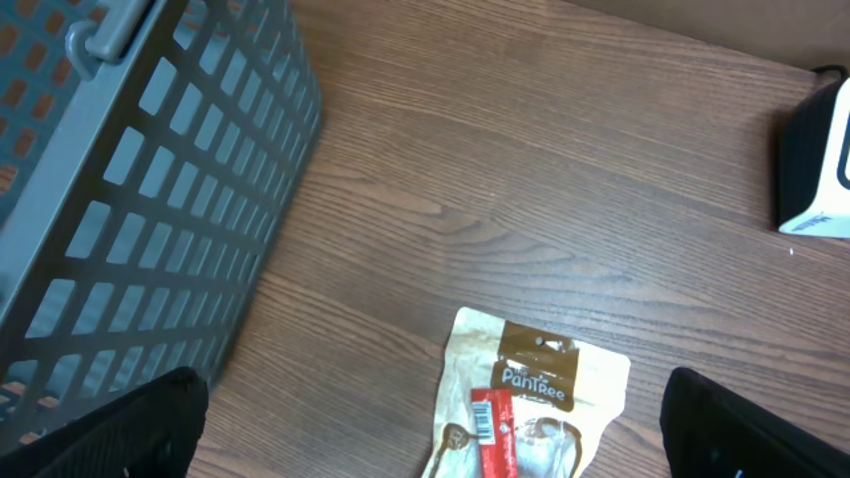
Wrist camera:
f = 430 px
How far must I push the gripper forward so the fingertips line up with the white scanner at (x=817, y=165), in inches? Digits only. 10.3
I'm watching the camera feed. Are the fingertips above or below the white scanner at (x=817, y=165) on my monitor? below
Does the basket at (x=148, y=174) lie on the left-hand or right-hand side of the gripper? left
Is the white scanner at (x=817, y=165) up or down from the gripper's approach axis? down
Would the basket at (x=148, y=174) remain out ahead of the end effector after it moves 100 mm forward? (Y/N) Y
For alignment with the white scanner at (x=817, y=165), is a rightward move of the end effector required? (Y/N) Y
